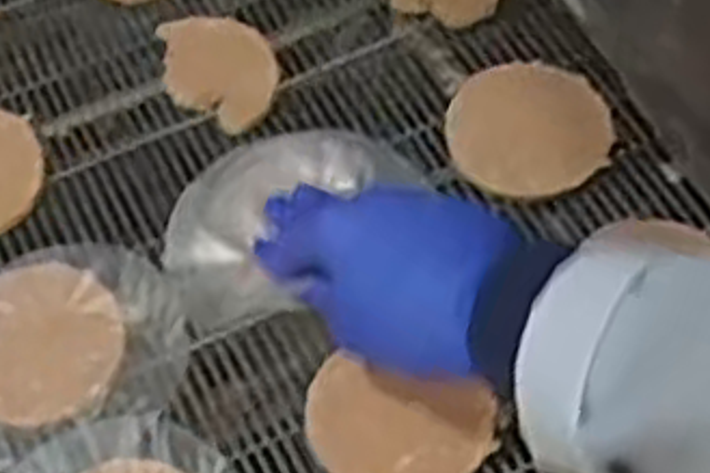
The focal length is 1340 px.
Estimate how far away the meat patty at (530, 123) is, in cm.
69.1
